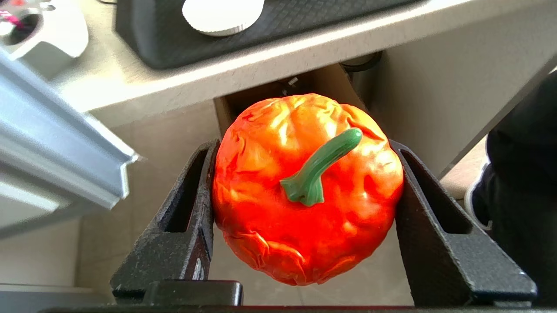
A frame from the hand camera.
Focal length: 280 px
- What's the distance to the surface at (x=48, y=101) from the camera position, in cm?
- The surface at (x=48, y=101) sits about 27.5 cm away.
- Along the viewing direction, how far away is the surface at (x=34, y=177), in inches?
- I'd say 10.8 in.
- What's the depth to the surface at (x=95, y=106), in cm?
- Looks like 34.5 cm.
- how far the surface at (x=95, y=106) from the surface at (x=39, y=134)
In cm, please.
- That's roughly 8.8 cm.
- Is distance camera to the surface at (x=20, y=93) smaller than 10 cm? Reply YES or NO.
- NO
